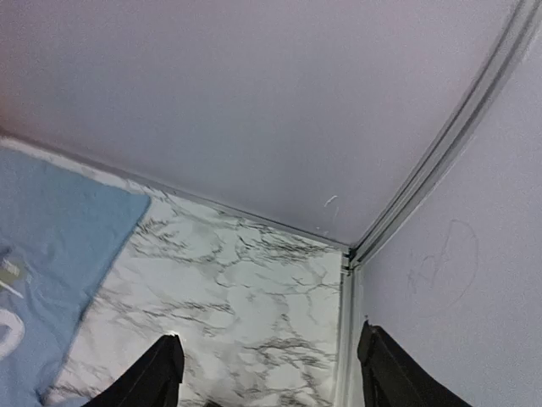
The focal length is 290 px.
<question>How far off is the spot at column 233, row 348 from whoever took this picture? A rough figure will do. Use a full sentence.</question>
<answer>The spot at column 233, row 348 lies at roughly 37 cm from the camera.</answer>
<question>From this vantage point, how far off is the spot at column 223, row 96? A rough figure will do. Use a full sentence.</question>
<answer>In camera coordinates, the spot at column 223, row 96 has a depth of 41 cm.</answer>
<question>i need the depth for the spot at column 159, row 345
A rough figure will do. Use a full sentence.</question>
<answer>The image puts the spot at column 159, row 345 at a depth of 8 cm.</answer>
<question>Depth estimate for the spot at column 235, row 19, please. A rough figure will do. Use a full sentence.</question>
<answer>The image puts the spot at column 235, row 19 at a depth of 33 cm.</answer>
